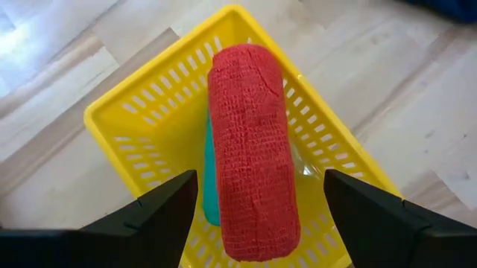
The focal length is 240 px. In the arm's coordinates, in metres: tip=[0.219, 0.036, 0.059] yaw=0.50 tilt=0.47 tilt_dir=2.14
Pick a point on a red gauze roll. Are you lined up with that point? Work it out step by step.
Red gauze roll: at (250, 149)
Where the gripper would land: (262, 178)
Error right in the image ≈ -0.006 m
Error up in the image ≈ 0.012 m
Image right, in the arm's axes = (cos(yaw), sin(yaw)) = (cos(0.50), sin(0.50)) = (0.878, 0.479)
Image up, in the arm's axes = (-sin(yaw), cos(yaw)) = (-0.479, 0.878)
Move = error right × image right + error up × image up = -0.006 × (0.878, 0.479) + 0.012 × (-0.479, 0.878) = (-0.011, 0.008) m
Target = tip + move = (0.219, 0.036) + (-0.011, 0.008) = (0.208, 0.044) m
Distance to move = √((-0.011)² + 0.008²) = 0.014 m
Lined up (within 0.02 m)? 0.014 < 0.02, so yes
